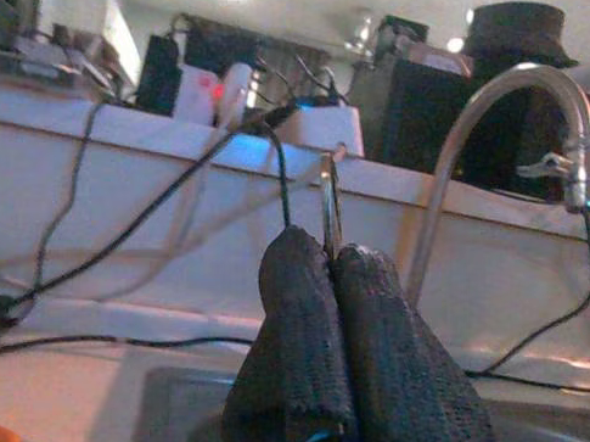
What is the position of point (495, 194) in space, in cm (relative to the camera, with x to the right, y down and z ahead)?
(23.2, -3.0, 57.0)

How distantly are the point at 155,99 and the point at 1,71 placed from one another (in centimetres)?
15.4

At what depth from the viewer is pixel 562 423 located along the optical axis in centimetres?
54.0

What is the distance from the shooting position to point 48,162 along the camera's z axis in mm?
459

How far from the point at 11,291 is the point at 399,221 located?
0.41m

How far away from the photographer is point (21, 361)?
0.42 meters

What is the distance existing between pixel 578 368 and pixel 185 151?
581 mm

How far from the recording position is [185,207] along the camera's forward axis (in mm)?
494

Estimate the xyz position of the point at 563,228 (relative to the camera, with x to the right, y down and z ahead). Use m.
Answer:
(0.327, 0.010, 0.596)

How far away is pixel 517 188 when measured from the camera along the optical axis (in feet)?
1.99

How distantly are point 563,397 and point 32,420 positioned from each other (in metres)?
0.59

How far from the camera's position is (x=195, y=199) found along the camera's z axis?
0.49m

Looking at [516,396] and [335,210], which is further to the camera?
[516,396]

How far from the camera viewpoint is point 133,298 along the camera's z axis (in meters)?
0.51

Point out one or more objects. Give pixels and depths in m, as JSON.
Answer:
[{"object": "thin handle", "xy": [329, 197], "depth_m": 0.109}]

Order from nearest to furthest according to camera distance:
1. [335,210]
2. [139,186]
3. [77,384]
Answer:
1. [335,210]
2. [77,384]
3. [139,186]

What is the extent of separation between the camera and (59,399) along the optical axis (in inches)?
14.92

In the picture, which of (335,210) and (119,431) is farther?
(119,431)
